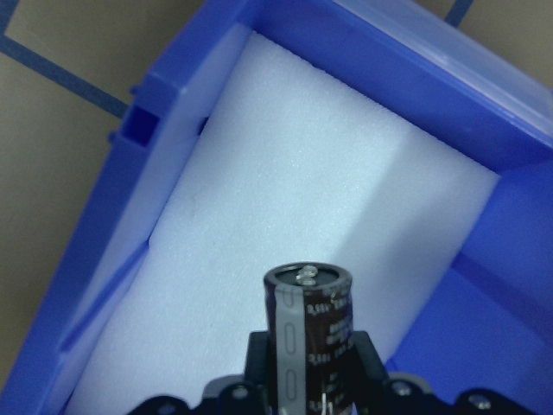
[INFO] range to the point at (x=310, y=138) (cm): 26.5
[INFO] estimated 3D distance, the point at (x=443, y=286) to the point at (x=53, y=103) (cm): 29.7
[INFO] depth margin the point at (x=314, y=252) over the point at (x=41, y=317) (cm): 11.1
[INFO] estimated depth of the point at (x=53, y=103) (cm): 26.3
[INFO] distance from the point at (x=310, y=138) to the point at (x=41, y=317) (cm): 17.9
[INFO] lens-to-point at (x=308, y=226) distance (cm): 27.6
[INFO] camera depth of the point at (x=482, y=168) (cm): 28.0
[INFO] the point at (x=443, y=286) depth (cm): 28.8
